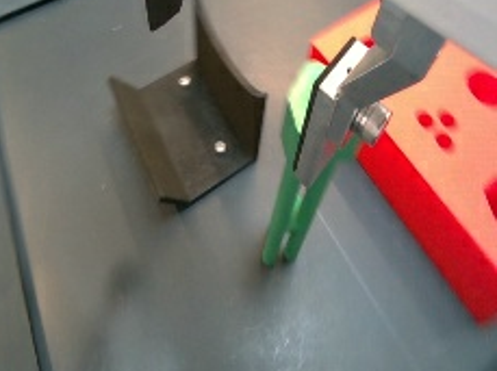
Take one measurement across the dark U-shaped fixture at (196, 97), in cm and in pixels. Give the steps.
Real span ≈ 10.6 cm
Opposite edges: (132, 139), (237, 71)
Span in the image = √((237 − 132)² + (139 − 71)²) = 125 px
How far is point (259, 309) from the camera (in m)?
0.277
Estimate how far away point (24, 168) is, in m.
0.334
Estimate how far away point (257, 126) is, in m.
0.306
